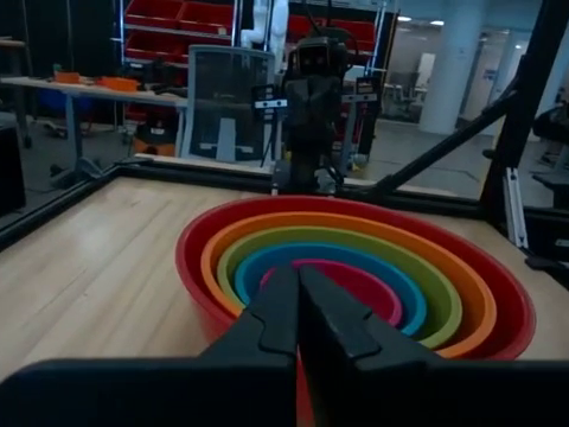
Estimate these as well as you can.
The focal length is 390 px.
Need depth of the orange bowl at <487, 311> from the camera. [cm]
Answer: 26.8
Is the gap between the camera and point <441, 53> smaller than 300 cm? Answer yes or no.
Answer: no
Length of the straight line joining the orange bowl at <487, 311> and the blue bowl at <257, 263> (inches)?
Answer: 7.2
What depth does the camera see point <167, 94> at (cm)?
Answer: 271.5
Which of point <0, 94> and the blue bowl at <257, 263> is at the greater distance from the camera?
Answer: point <0, 94>
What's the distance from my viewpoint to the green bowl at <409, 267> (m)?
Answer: 0.355
